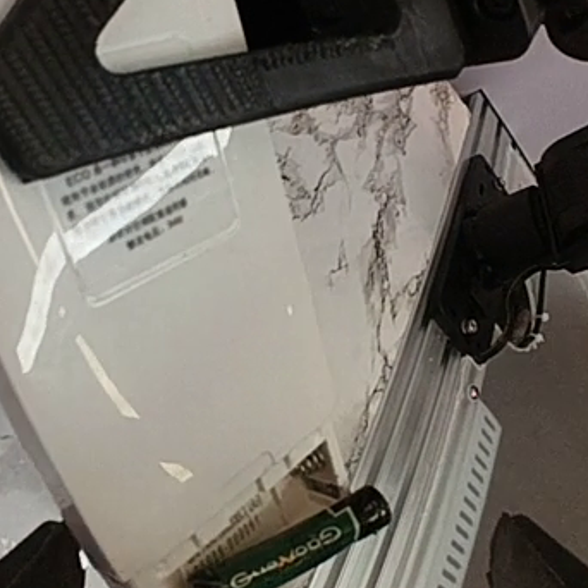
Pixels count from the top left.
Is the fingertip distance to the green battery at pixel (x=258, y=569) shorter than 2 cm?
Yes
